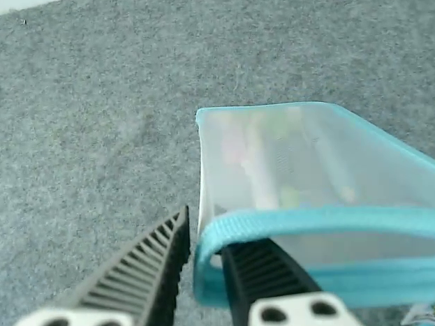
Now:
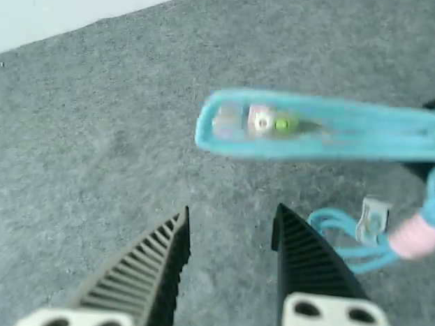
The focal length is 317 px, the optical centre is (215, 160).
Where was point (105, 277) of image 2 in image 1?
on the gripper
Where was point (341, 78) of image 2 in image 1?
[411, 85]
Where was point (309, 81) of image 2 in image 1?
[374, 84]
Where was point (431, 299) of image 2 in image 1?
out of view
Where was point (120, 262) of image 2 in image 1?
on the gripper
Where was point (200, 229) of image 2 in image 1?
hidden
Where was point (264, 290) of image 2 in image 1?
out of view
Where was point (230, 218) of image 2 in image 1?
hidden
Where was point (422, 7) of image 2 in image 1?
out of view
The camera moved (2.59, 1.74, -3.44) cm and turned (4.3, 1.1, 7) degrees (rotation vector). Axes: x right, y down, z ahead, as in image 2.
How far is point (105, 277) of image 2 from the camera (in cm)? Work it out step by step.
In image 1: it moves with the camera, so can't triangulate
Estimated depth ≈ 8.8 cm
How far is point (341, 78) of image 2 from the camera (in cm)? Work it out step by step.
In image 1: (411, 85)
Lens distortion: small
Without the rotation = (411, 85) rotated by (-4.3, -1.1, -7) degrees = (391, 88)
Disparity in x = 391 − 341 = 50 px
Pixels from centre = 391 − 215 = 176 px
Depth = (focal length × move right − pixels from centre × move ahead) ÷ disparity = (317 × 2.59 − 176 × (-3.44)) ÷ 50 = (821.03 − (-605.44)) ÷ 50 = 1426.47 ÷ 50 = 28.5 cm
